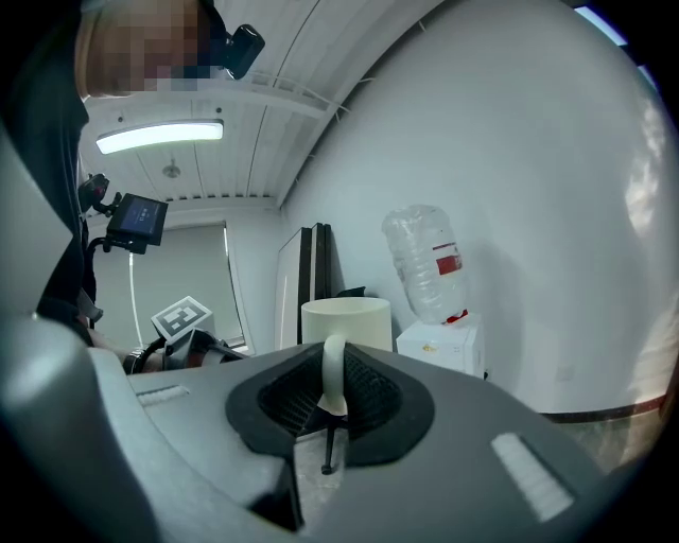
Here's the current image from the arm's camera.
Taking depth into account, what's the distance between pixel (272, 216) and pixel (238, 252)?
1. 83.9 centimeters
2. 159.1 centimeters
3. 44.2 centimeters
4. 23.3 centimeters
1
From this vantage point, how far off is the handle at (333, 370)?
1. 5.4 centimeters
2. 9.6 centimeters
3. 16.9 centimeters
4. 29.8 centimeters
2
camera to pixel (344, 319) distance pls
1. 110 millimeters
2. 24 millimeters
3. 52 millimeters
1
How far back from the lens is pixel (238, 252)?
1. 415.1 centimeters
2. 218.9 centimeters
2
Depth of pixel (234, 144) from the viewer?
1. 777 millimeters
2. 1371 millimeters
2
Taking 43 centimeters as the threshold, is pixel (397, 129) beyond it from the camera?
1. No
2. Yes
2
